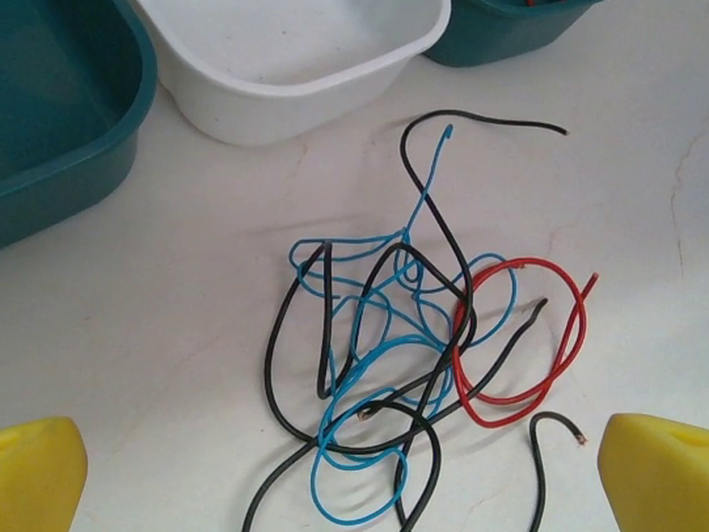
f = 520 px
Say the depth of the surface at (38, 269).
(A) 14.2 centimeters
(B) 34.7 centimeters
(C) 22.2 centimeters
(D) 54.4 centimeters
C
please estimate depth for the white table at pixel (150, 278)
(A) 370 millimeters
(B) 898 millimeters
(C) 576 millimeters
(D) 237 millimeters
D
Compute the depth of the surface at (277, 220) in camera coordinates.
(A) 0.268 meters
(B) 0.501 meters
A
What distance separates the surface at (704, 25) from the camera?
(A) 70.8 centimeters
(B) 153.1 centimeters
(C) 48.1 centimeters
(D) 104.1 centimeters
C
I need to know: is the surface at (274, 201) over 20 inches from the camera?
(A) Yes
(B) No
B
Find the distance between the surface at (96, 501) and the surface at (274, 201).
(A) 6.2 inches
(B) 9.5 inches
A
